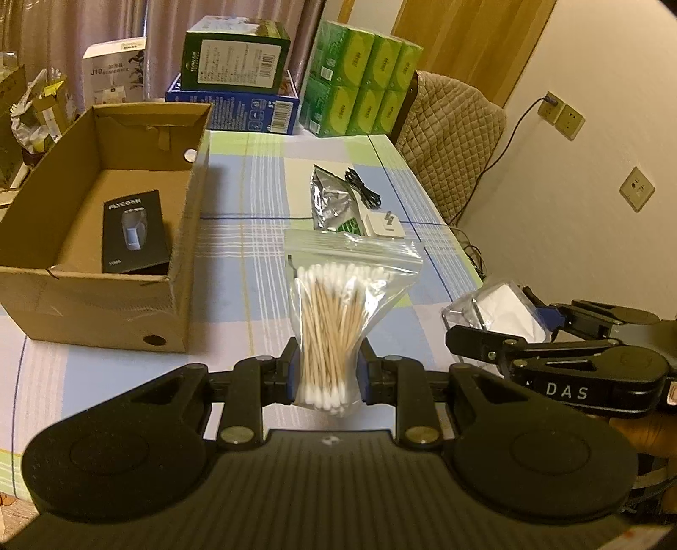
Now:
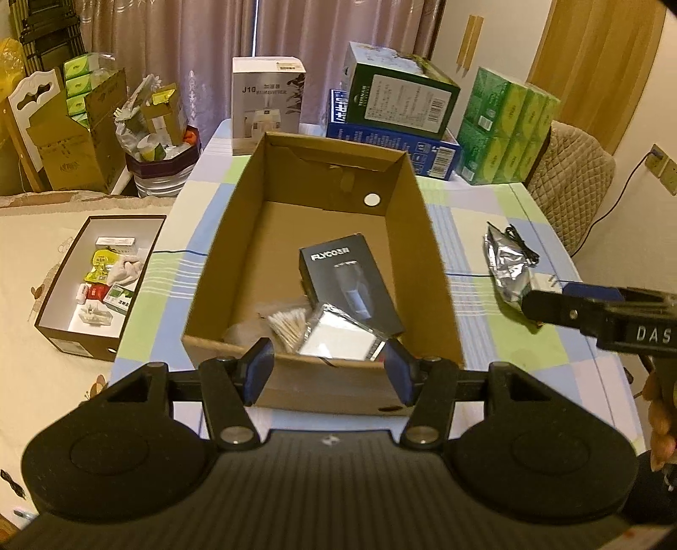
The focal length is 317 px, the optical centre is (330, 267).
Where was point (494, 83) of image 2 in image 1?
[334, 32]
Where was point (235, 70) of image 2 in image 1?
[86, 56]
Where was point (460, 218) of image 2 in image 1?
[293, 167]
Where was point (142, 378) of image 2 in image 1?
on the gripper
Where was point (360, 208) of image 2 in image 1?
[181, 165]
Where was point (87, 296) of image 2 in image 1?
out of view
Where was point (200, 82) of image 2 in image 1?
hidden
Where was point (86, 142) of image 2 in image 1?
out of view
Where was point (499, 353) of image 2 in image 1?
hidden
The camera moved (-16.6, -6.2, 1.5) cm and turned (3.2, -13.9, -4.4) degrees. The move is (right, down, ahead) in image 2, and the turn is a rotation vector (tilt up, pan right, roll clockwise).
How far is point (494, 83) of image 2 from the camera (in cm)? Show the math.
In image 1: (334, 32)
Lens distortion: too large to triangulate
Depth ≈ 50.0 cm
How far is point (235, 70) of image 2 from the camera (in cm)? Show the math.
In image 1: (86, 56)
Lens distortion: too large to triangulate
Depth ≈ 46.3 cm
